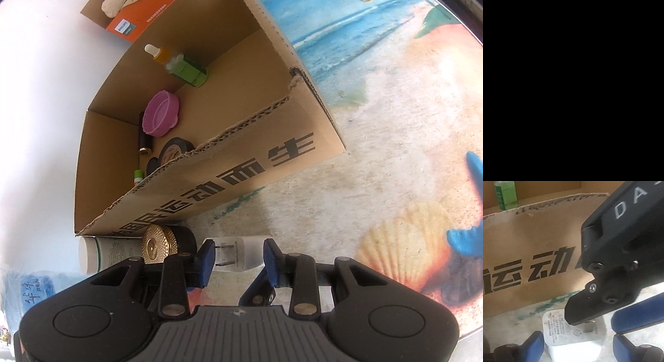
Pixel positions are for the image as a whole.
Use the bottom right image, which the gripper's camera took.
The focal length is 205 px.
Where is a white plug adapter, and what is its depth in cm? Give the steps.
Location: (573, 341)
Edges: (543, 337), (606, 334)
Size in pixels = √((606 − 543)² + (337 − 334)²) = 63 px
Actual size ≈ 3.8 cm
Depth = focal length × actual size / size in pixels = 205 × 3.8 / 63 = 12.4 cm
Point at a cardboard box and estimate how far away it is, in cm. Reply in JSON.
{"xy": [501, 261], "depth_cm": 13.1}
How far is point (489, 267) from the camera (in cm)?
13.1
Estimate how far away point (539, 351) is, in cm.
12.0
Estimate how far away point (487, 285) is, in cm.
14.4
